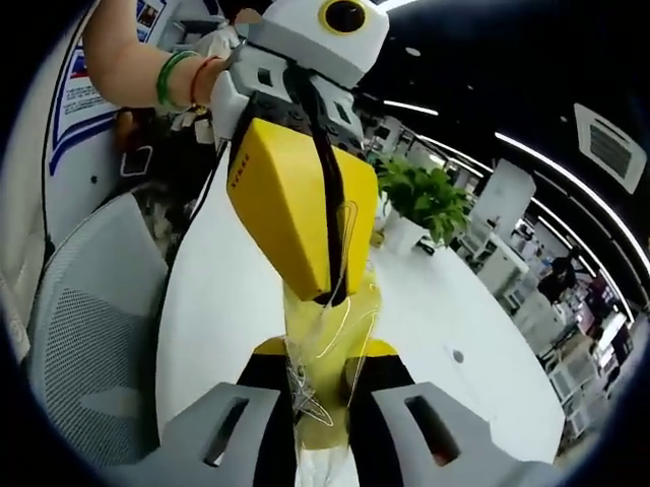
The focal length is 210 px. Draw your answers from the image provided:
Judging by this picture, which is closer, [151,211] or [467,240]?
[151,211]

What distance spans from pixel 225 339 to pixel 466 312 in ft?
2.269

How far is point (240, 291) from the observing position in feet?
1.154

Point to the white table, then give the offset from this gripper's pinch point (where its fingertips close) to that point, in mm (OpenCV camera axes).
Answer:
(437, 304), offset (313, 135, 423)

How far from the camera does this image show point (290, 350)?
0.260 feet

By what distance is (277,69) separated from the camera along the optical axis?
8.0 centimetres

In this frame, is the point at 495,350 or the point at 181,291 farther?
the point at 495,350

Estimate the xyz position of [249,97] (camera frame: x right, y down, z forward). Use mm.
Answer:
(-30, -55, 65)

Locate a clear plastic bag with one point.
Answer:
(327, 350)

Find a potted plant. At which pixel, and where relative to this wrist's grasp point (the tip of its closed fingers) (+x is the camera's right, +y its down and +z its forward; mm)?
[427, 203], offset (285, -164, 452)

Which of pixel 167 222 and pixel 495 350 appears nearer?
pixel 495 350

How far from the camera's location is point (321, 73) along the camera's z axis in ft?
0.340

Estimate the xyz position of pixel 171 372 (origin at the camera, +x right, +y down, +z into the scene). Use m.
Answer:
(-0.204, 0.174, 0.185)

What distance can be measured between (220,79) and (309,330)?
11.1 centimetres

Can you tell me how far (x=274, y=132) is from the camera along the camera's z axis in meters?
0.056

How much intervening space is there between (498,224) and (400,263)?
17.050 ft

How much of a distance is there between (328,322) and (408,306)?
0.491m

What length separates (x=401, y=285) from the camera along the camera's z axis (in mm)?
569

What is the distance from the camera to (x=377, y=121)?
5.045 meters

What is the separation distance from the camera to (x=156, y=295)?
262mm
